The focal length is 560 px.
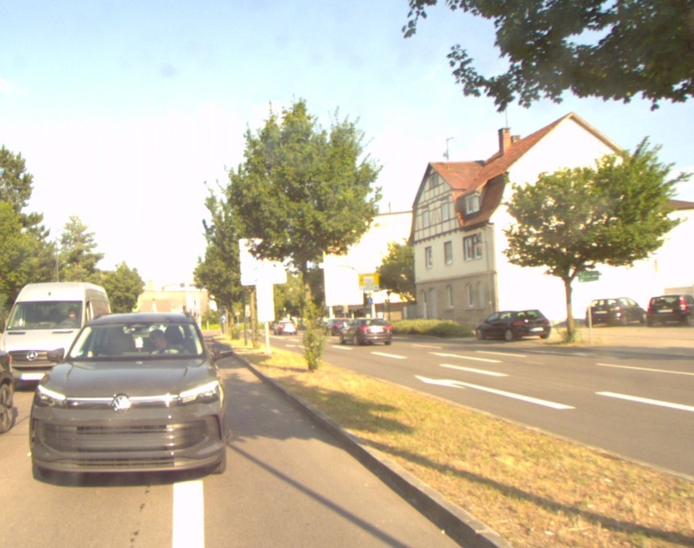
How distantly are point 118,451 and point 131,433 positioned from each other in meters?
0.24

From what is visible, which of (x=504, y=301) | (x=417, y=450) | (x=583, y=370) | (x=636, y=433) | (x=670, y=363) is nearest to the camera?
(x=417, y=450)

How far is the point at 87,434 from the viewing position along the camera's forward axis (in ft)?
13.5

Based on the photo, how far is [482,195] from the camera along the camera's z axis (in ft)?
127

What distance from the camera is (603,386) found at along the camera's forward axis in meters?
13.3

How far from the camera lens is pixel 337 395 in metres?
10.8

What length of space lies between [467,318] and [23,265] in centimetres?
2791

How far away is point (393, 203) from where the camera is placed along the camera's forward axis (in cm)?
8536

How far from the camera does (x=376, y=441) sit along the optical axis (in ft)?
22.4

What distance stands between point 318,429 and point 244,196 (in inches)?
246

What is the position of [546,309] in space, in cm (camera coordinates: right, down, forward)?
(1071, 221, 3726)

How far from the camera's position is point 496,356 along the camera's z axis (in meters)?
21.5

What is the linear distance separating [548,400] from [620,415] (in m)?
1.50

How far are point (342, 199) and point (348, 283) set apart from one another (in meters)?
66.1

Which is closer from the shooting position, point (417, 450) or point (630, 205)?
point (417, 450)

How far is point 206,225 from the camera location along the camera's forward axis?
78.3 ft

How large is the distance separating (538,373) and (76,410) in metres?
13.4

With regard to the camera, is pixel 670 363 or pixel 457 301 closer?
pixel 670 363

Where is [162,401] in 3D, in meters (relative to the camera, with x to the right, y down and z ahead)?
(-1.55, 1.07, 4.47)

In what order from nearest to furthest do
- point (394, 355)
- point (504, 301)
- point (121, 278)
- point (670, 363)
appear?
point (670, 363) < point (394, 355) < point (504, 301) < point (121, 278)

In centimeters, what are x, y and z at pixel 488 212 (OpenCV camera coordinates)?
(758, -349, 3777)

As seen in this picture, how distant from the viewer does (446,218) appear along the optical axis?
4227 centimetres

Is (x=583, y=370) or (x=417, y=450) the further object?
(x=583, y=370)
